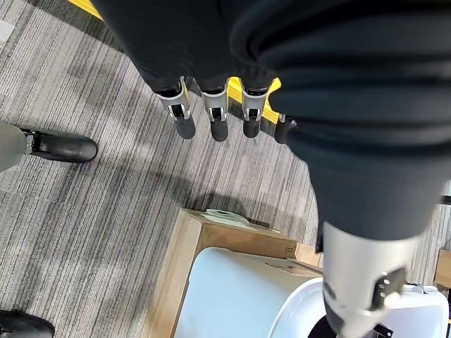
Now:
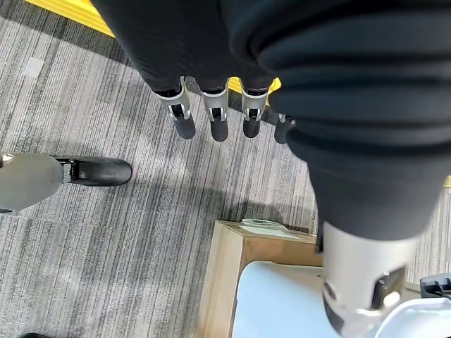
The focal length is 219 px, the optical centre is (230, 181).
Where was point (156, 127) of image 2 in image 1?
[127, 108]
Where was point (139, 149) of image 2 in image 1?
[108, 129]
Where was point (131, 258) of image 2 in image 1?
[88, 237]
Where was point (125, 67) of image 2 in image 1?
[102, 44]
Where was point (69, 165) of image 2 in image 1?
[31, 137]
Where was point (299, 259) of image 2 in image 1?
[252, 249]
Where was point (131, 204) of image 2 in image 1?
[93, 183]
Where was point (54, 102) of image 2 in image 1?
[21, 69]
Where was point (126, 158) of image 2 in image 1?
[92, 136]
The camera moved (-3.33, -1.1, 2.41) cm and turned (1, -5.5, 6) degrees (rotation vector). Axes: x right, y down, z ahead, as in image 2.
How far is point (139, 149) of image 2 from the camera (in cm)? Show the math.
Same point in image 1: (108, 129)
Lens distortion: small
With the camera's turn undone = (108, 129) rotated by (-1, 5.5, -6) degrees = (130, 147)
Disparity in x = 130 − 139 = -9 px, too small to triangulate
Depth by eye ≈ 55.2 cm
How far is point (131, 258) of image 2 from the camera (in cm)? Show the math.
Same point in image 1: (88, 237)
Lens distortion: small
With the camera's turn undone = (88, 237) rotated by (-1, 5.5, -6) degrees = (122, 251)
Disparity in x = 122 − 131 = -9 px, too small to triangulate
Depth by eye ≈ 54.5 cm
